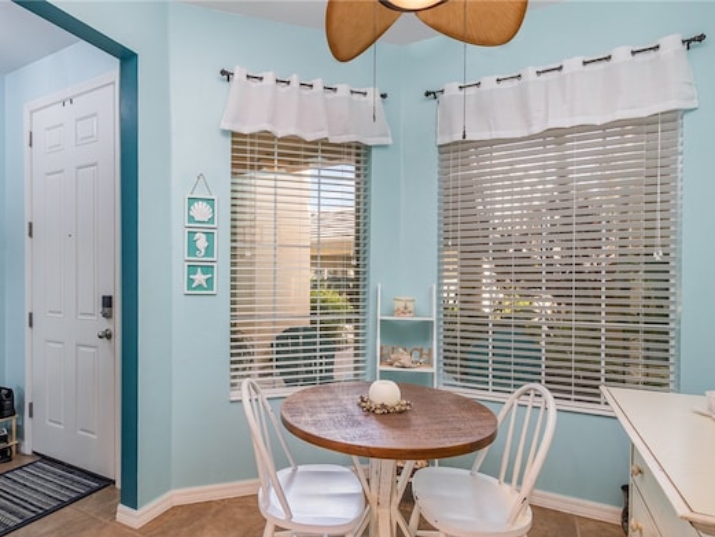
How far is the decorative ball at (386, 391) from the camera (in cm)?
160.4
